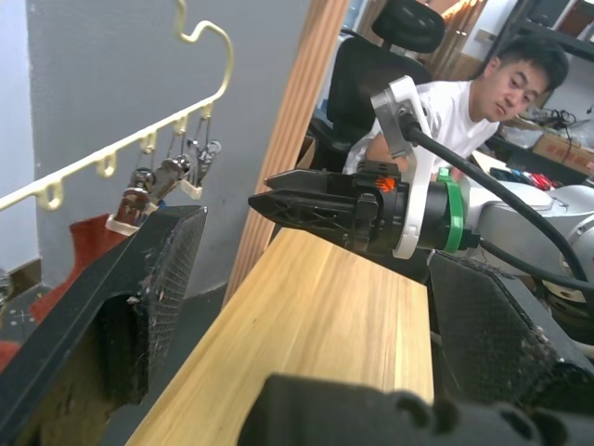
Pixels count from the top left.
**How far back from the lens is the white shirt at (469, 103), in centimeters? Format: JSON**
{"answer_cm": 103.0}

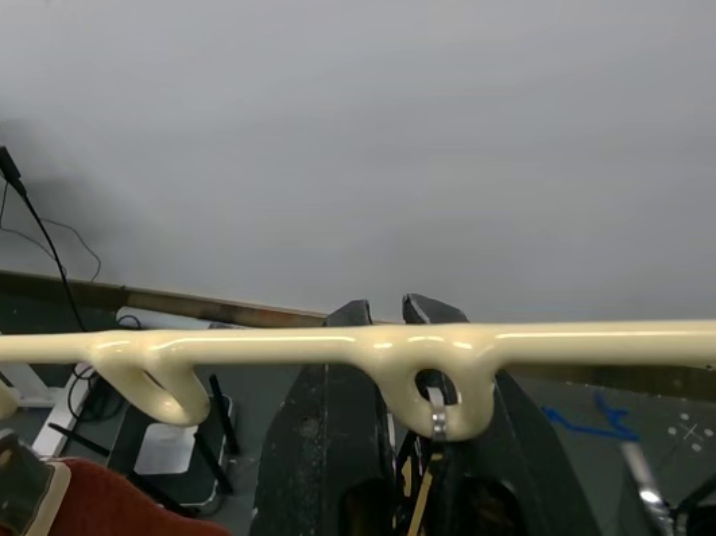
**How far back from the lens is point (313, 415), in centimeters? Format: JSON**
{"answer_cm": 6.8}

